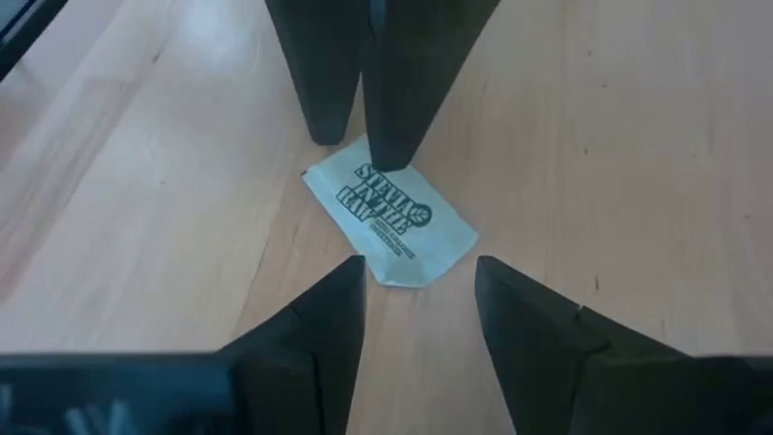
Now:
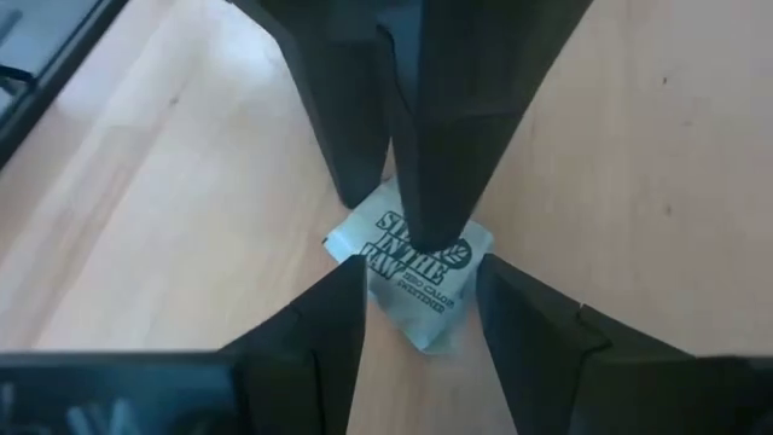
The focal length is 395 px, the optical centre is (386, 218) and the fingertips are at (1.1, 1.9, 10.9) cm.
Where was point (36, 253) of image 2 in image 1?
[15, 197]
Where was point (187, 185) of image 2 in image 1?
[168, 137]
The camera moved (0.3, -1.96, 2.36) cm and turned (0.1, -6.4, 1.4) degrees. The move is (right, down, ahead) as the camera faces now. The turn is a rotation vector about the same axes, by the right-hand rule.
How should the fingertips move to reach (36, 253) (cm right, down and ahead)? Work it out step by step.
In image 1: (15, 197)
Lens distortion: small
With the camera's turn undone = (15, 197) rotated by (-0.1, 6.4, -1.4) degrees = (90, 207)
Shift in x = 90 - 36 = 54 px
Pixels from centre = 90 - 386 = -296 px
Depth = (focal length * move right - pixels from centre * move ahead) / shift = (395 * 0.3 - (-296) * 2.36) / 54 = (118.5 - (-698.56)) / 54 = 817.06 / 54 = 15.1 cm
Right of the camera: about -13.6 cm
Down from the camera: about 1.3 cm
From the fingertips = (right, down, depth) - fingertips = (-13.6, 1.3, 15.1) - (1.1, 1.9, 10.9) = (-14.7, -0.6, 4.2) cm
Between the fingers? no
